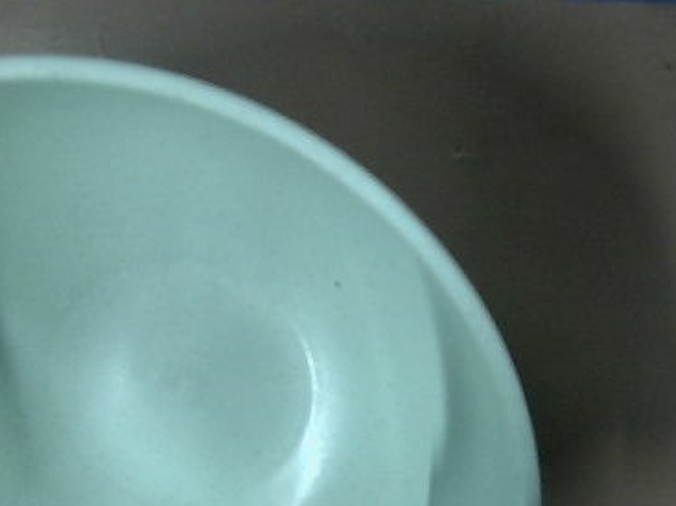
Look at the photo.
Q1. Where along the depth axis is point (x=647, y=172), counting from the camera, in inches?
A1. 6.4 inches.

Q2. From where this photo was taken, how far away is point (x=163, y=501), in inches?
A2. 7.1 inches.

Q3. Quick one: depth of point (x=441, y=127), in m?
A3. 0.165 meters.

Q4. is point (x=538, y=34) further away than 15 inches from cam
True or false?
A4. False.

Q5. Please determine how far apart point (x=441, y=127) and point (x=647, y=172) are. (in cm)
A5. 4.2 centimeters.

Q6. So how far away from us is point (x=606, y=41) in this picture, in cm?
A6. 15.8 centimeters.

